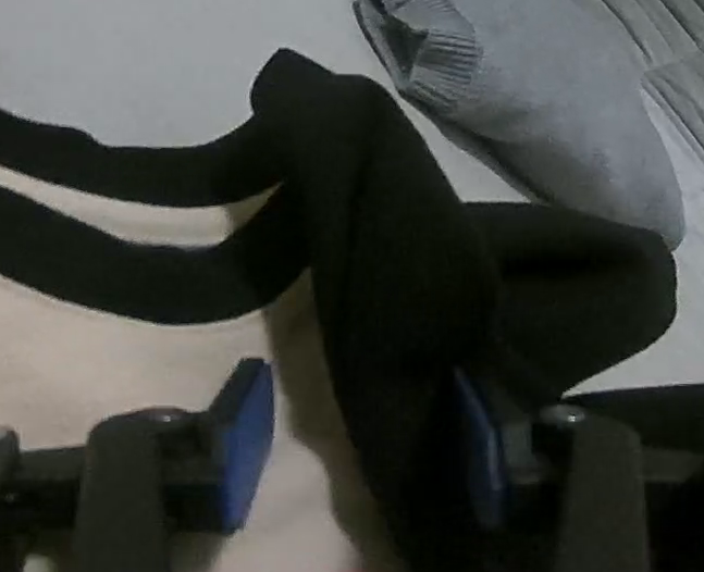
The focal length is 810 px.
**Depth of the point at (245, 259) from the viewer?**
roughly 0.174 m

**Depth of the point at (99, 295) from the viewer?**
roughly 0.140 m

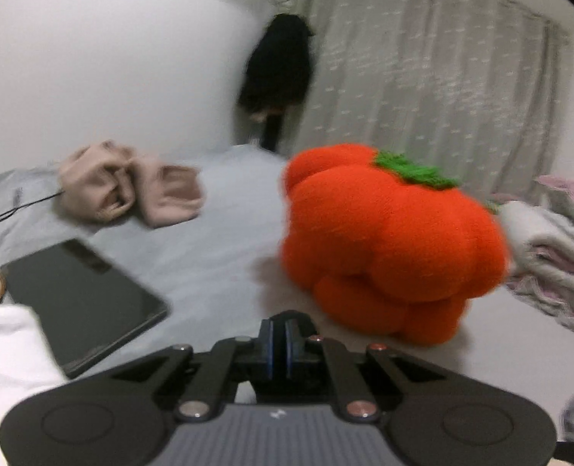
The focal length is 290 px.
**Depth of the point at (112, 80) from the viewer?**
roughly 1.196 m

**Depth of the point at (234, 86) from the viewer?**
roughly 2.132 m

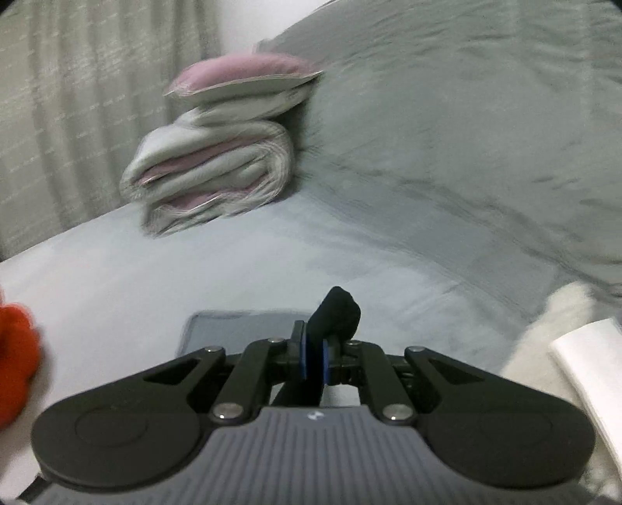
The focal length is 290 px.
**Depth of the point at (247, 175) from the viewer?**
roughly 0.791 m

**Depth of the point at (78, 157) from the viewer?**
roughly 1.471 m

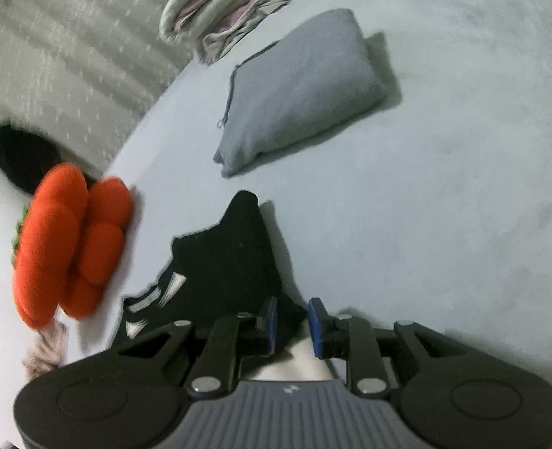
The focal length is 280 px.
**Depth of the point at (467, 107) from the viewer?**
roughly 0.158 m

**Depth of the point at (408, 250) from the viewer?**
roughly 0.154 m

